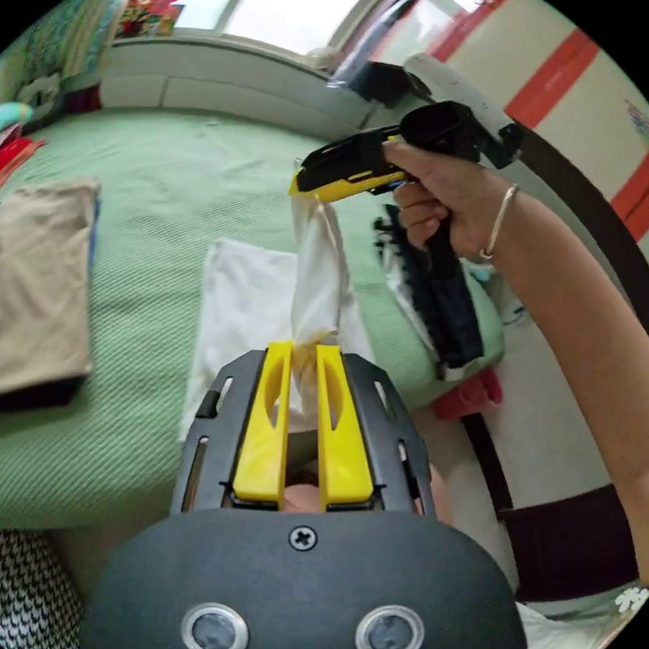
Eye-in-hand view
[request] Say the depth of point (250,306).
[reply] 12.9 in.
[request] Is point (231,242) more than 33 in from where the picture was taken?
[reply] No.
[request] Is point (127,215) nearer the camera than point (129,433), or is it the reverse?
[reply] Point (129,433).
